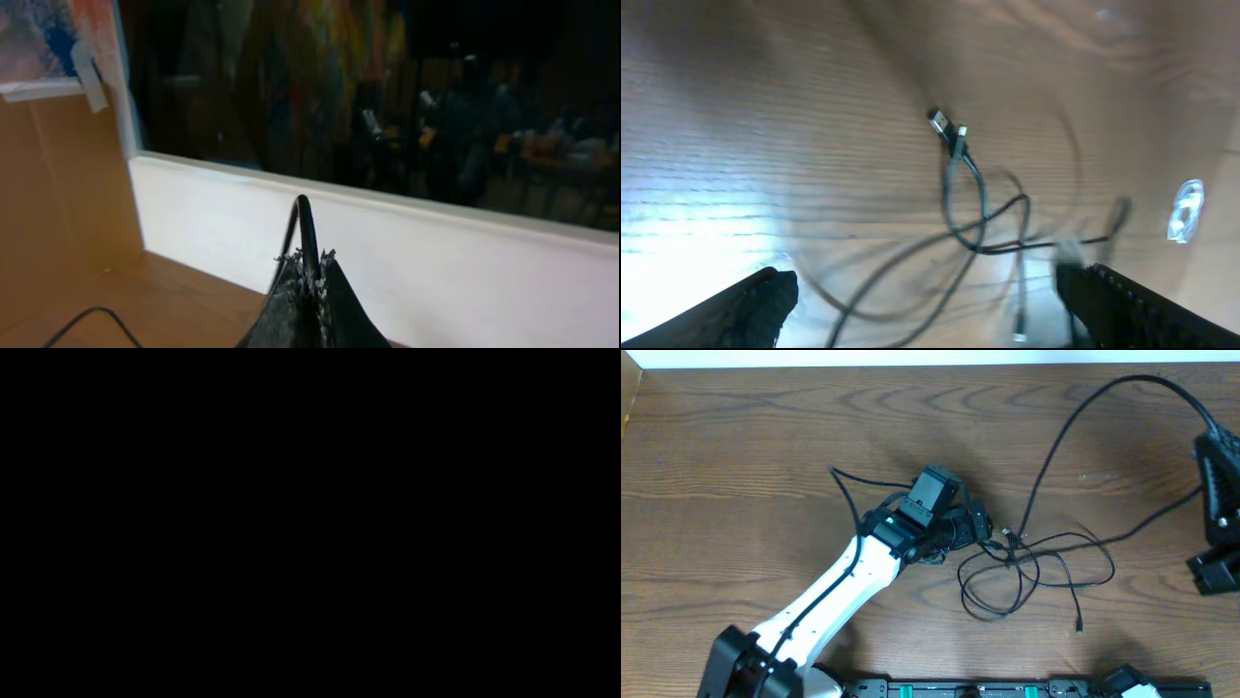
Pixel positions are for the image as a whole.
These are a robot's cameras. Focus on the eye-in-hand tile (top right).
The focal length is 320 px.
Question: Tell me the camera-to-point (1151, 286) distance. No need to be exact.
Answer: It's about 0.59 m away.

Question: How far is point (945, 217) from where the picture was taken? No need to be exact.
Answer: About 0.27 m.

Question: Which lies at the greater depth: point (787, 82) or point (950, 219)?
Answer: Point (950, 219) is farther.

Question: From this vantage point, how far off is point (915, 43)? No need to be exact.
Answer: Somewhere near 0.22 m.

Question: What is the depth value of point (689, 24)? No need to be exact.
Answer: 0.15 m from the camera.

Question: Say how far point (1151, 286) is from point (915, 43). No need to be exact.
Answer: It comes to 0.64 m.

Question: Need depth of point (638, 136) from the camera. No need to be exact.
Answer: Estimated at 0.15 m.

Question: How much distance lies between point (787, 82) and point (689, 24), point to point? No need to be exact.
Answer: Around 0.05 m, point to point.

